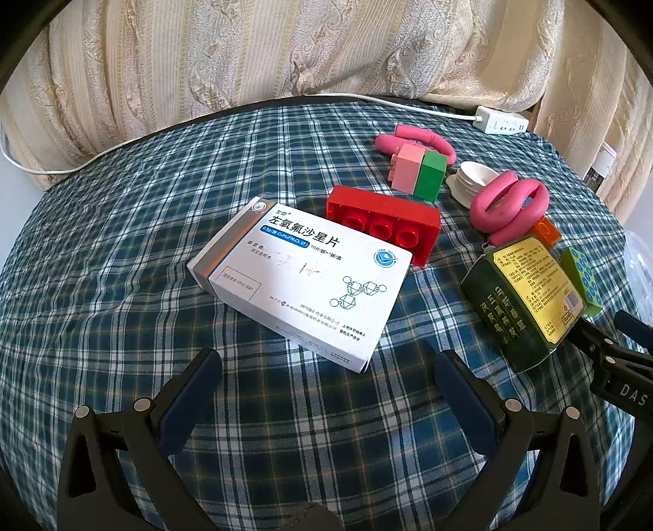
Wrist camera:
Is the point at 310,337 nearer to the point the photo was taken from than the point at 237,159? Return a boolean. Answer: True
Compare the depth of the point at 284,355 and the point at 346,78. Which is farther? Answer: point at 346,78
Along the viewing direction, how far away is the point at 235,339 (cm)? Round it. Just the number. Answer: 12
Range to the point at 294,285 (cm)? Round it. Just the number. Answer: 11
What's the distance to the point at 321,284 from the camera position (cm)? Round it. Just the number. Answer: 11
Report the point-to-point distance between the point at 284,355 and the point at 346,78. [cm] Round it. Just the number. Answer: 43
